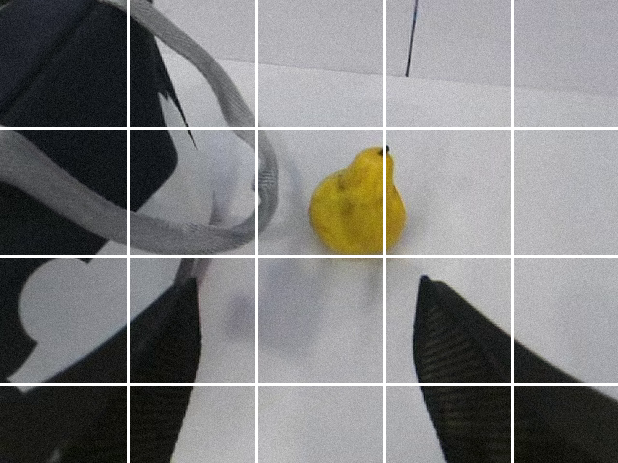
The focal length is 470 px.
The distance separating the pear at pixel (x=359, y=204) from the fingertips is 221 millimeters.
